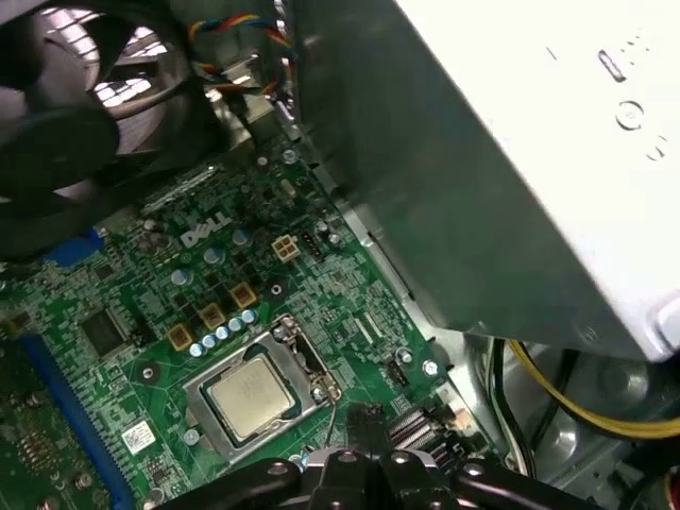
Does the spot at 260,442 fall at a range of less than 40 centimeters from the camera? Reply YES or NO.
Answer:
YES
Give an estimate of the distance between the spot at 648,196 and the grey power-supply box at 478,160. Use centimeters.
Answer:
3.3 centimeters
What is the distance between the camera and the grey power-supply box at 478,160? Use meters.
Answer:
0.092 meters
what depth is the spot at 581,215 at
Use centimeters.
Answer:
8.0 centimeters
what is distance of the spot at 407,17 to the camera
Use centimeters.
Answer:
8.4 centimeters
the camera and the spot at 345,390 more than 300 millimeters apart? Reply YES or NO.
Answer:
NO
